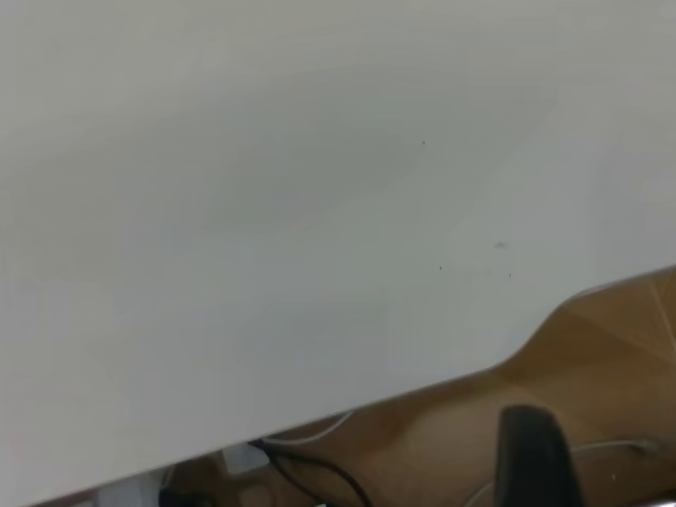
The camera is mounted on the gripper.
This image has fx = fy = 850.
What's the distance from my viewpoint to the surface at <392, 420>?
Its depth is about 123.1 centimetres.

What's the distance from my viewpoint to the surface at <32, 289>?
Its depth is about 46.2 centimetres.

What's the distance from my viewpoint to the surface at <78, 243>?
Its depth is about 46.5 centimetres.

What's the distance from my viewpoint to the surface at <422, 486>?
Its depth is about 120.5 centimetres.

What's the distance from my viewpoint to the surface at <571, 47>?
Its depth is about 46.8 centimetres.

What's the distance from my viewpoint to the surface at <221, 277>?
Its depth is about 45.5 centimetres.

